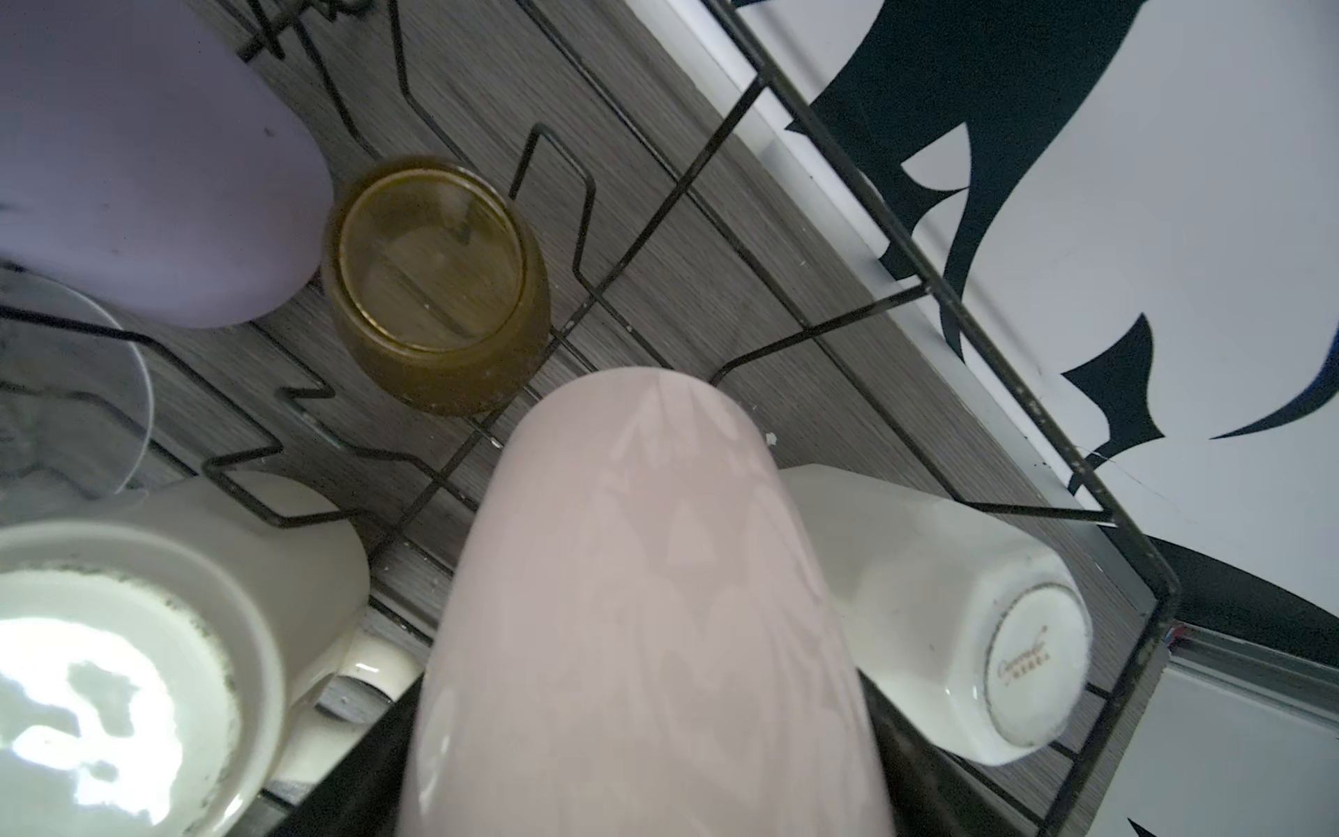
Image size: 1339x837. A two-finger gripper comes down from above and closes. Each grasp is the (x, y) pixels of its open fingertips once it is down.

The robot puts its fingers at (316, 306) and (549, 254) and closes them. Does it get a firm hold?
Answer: Yes

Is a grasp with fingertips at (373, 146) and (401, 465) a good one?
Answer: Yes

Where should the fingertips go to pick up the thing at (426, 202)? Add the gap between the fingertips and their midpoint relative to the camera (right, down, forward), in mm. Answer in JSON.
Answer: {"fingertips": [[311, 356], [566, 267]], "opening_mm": 80, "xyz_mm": [-60, -33, 146]}

